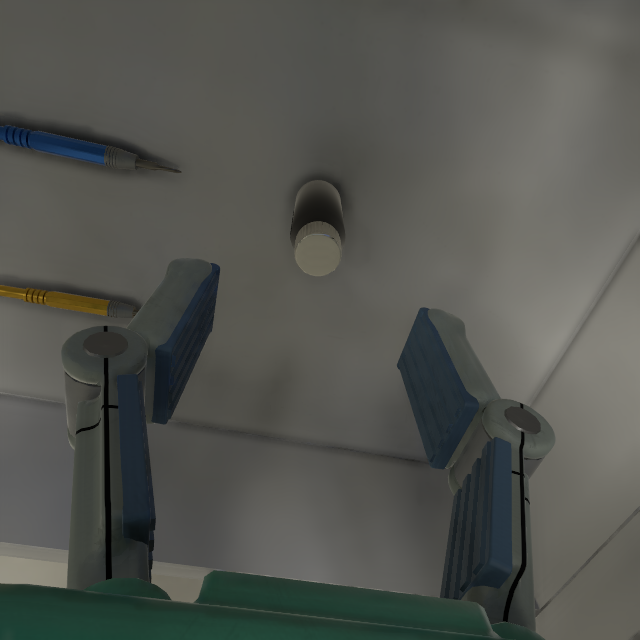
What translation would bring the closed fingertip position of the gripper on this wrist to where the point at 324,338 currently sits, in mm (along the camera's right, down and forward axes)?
(4, 7, 161)

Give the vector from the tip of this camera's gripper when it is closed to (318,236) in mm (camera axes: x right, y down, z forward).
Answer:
(1, -37, 50)

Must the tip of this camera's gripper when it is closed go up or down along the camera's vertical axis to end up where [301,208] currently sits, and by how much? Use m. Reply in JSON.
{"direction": "up", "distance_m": 0.055}

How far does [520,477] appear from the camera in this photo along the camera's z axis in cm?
8.3

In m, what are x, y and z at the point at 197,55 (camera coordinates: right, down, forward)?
(-0.056, -0.121, 0.206)

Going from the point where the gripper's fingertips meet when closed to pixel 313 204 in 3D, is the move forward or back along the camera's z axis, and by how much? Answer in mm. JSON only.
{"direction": "forward", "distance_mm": 72}

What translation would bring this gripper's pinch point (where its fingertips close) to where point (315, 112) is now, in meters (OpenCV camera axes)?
(-0.001, -0.105, 0.092)

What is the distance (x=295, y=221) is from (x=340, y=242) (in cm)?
2.4

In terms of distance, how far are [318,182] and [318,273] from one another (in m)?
0.07

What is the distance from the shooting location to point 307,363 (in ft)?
0.98

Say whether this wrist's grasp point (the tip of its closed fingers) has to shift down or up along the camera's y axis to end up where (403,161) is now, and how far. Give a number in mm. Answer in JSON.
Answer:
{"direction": "up", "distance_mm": 86}

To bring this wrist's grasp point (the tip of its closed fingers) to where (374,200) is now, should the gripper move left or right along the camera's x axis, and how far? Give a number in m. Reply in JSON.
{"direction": "right", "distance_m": 0.031}

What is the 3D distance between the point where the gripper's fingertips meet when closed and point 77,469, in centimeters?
7.0

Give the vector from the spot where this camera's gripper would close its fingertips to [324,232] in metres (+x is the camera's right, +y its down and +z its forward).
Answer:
(0.003, -0.039, 0.051)

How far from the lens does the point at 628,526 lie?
0.22m

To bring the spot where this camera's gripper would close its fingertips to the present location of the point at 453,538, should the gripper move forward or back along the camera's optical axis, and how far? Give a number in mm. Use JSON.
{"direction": "back", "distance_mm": 38}

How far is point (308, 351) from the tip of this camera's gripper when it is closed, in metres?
0.17

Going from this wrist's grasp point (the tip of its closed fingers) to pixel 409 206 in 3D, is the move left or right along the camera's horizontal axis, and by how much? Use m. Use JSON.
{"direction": "right", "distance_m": 0.050}

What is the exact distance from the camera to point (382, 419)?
0.33m

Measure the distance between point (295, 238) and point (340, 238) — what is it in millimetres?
19
